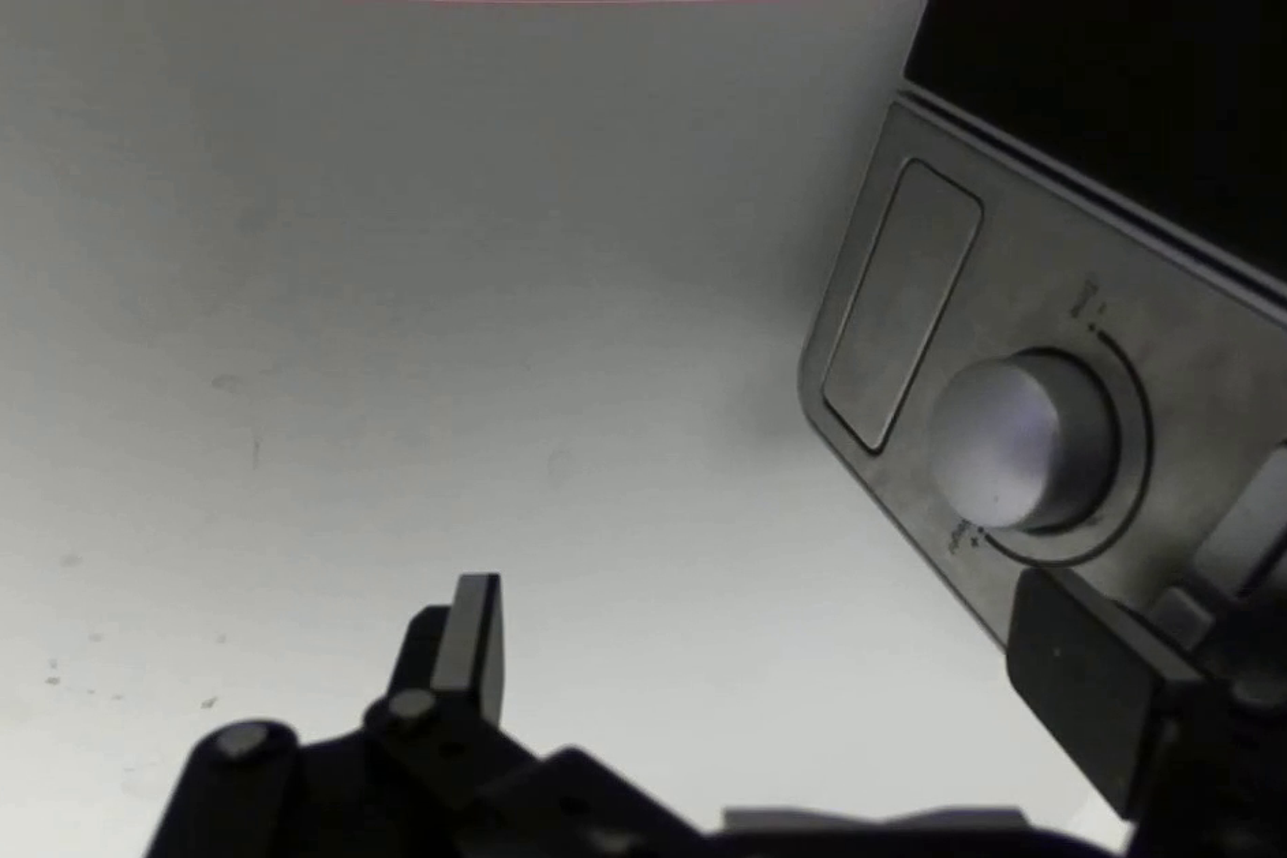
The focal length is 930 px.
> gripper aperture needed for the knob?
31 mm
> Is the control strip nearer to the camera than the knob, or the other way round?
the control strip
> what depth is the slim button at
131 mm
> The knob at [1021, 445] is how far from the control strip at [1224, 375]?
30 mm
